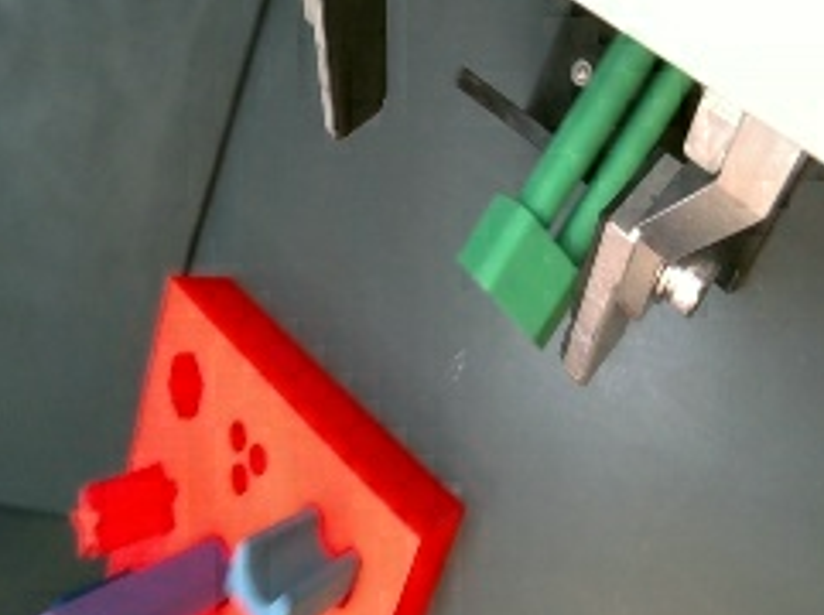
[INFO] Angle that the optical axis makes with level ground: 57°
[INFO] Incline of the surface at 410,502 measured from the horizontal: 89°
